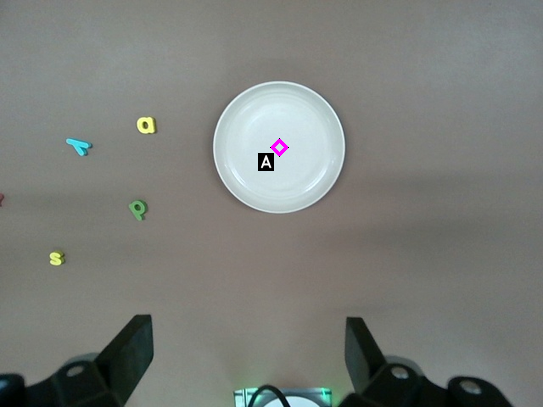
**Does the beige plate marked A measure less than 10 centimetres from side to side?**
no

